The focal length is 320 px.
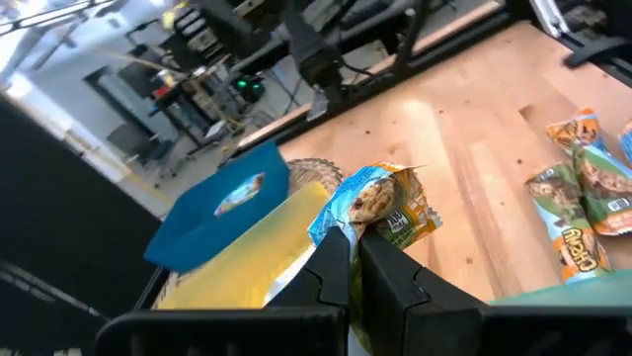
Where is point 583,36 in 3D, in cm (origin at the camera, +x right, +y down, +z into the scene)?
(35.9, -19.7, 43.0)

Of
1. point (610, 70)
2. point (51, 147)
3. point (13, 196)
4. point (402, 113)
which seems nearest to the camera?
point (610, 70)

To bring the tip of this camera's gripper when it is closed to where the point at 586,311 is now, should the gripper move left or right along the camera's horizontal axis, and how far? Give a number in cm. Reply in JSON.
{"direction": "right", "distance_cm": 1.9}

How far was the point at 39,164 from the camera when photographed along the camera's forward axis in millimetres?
1900

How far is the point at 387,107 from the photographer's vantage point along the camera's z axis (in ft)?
1.954

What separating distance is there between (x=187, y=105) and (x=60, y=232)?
2984 mm

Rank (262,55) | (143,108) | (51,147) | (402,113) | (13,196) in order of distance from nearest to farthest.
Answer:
1. (402,113)
2. (262,55)
3. (13,196)
4. (51,147)
5. (143,108)

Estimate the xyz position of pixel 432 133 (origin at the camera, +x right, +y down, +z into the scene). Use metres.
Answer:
(0.163, -0.069, 0.458)

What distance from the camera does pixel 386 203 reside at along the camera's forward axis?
10.1cm

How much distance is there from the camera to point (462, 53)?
0.580 metres

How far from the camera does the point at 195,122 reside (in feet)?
15.003

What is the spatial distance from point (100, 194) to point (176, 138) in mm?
3192

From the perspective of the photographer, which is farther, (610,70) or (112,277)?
(112,277)

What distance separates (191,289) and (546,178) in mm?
407

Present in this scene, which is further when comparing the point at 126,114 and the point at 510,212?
the point at 126,114

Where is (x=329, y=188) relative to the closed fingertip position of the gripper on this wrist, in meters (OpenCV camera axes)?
(0.007, -0.008, 0.386)

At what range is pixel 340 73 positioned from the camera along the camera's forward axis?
0.660 meters

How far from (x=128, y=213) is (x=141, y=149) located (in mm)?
2947

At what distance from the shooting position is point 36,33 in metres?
4.257

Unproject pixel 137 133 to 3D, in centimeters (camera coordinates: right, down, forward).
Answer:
(-280.0, -74.4, 491.7)

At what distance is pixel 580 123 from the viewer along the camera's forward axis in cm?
29.0

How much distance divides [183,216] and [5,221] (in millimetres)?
1697

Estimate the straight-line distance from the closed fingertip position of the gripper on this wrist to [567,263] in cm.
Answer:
20.3

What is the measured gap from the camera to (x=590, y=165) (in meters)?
0.257

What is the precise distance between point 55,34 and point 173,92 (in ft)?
6.284

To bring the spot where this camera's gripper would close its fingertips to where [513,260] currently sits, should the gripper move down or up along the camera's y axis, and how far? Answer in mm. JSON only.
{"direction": "down", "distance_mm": 47}

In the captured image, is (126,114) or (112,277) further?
(126,114)
